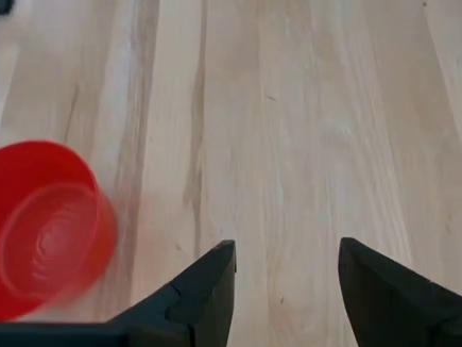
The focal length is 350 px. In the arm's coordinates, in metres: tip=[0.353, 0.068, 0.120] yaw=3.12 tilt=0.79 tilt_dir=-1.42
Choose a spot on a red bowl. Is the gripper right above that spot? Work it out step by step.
Red bowl: pixel (21, 232)
Spot straight below the gripper: (301, 297)
Offset right in the image ≈ -0.213 m
Offset up in the image ≈ 0.050 m
Image right, in the arm's axes = (cos(yaw), sin(yaw)) = (cos(3.12), sin(3.12)) = (-1.000, 0.022)
Image up, in the arm's axes = (-sin(yaw), cos(yaw)) = (-0.022, -1.000)
Move = offset right × image right + offset up × image up = -0.213 × (-1.000, 0.022) + 0.050 × (-0.022, -1.000) = (0.212, -0.055) m
Goal = tip + move = (0.353, 0.068) + (0.212, -0.055) = (0.565, 0.013) m
Distance to move = √(0.212² + (-0.055)²) = 0.219 m
Lined up (within 0.02 m)? 0.219 ≥ 0.02, so no
